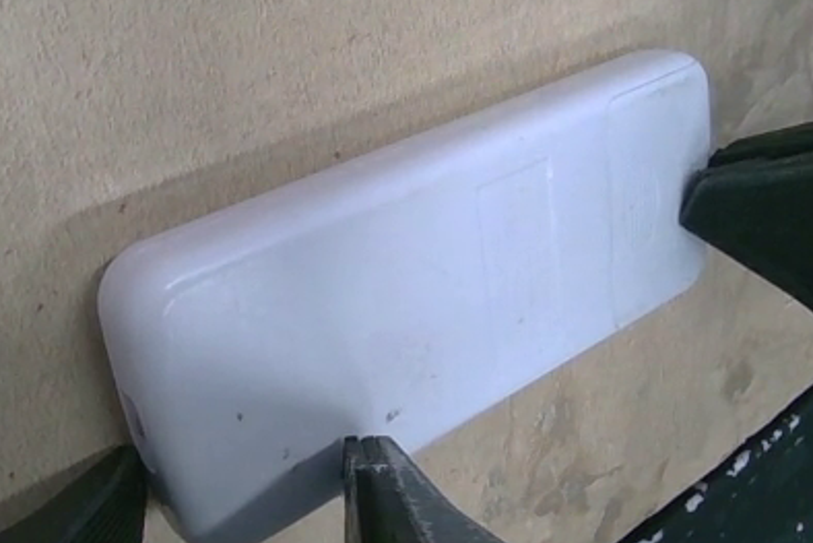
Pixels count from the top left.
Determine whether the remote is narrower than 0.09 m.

Yes.

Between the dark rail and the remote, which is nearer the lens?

The remote.

